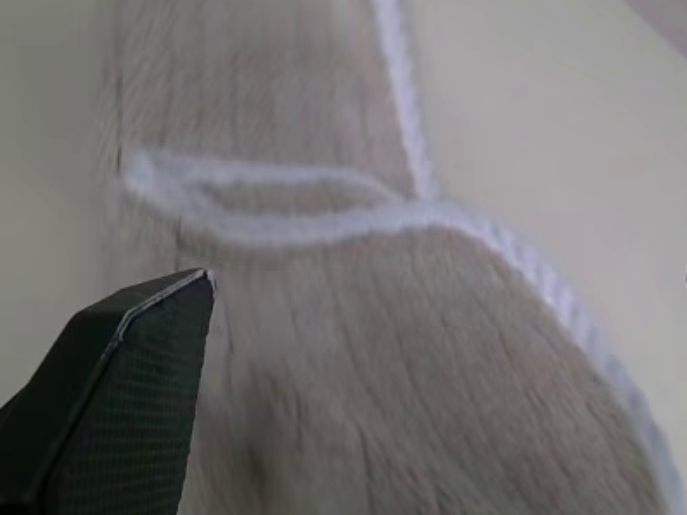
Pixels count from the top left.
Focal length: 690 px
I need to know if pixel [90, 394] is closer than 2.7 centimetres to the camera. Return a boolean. False
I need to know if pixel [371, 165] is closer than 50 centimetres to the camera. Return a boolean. True
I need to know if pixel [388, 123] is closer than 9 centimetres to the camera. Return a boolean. False
